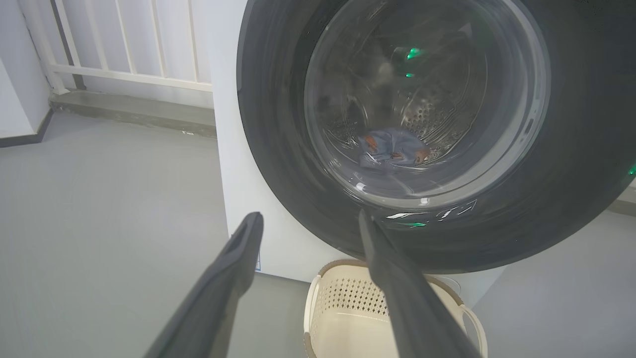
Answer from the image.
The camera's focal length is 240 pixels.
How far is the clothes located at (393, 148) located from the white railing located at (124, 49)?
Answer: 58 inches.
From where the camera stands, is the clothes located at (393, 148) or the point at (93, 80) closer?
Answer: The clothes located at (393, 148).
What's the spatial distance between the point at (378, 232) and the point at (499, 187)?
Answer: 15 inches.
